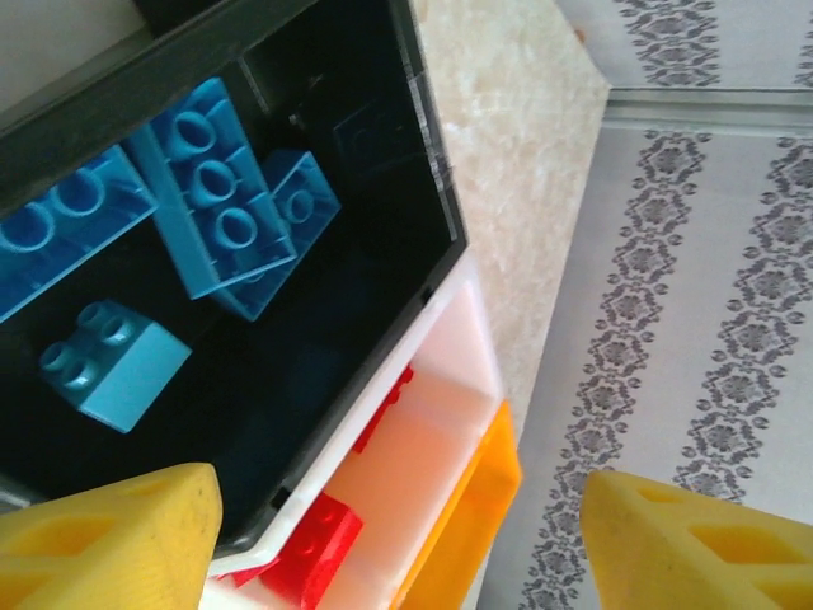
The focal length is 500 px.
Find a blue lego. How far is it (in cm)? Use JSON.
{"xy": [120, 356], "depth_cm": 14.9}
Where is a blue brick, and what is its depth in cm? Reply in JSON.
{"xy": [221, 228], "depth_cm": 15.8}
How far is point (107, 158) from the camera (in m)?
0.14
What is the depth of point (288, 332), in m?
0.19
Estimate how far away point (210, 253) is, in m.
0.16
